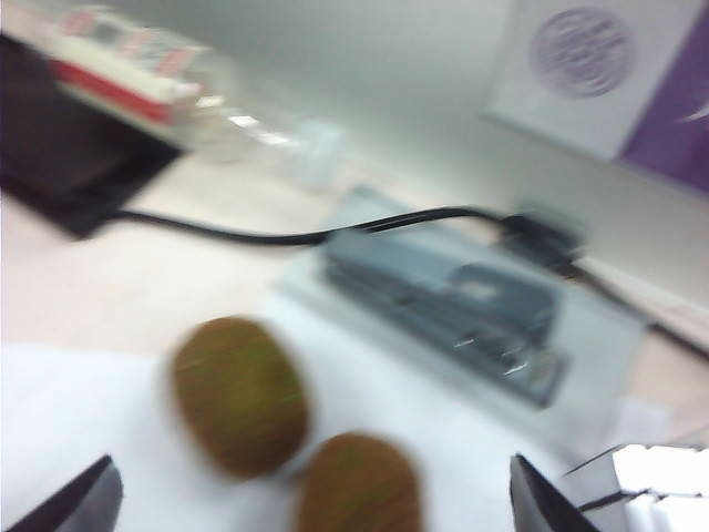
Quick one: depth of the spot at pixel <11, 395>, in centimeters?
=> 25.4 centimeters.
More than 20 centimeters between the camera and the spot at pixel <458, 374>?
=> Yes.
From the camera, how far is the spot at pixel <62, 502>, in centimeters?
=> 7.9 centimeters.
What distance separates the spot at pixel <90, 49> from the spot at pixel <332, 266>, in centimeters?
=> 19.7 centimeters.
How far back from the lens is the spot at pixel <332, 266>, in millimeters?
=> 274 millimeters.
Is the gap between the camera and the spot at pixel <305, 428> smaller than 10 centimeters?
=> No.
